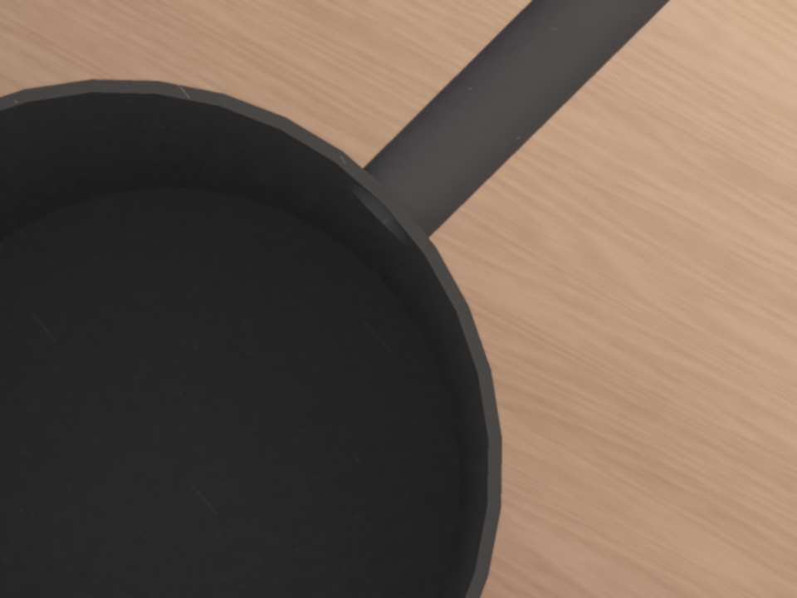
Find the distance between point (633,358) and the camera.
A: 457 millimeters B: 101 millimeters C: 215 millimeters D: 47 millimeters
A

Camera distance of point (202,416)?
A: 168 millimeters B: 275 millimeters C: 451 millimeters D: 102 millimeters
C

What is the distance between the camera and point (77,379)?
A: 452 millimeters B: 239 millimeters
A

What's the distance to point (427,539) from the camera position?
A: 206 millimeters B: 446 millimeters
B

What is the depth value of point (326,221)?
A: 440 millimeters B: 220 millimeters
A

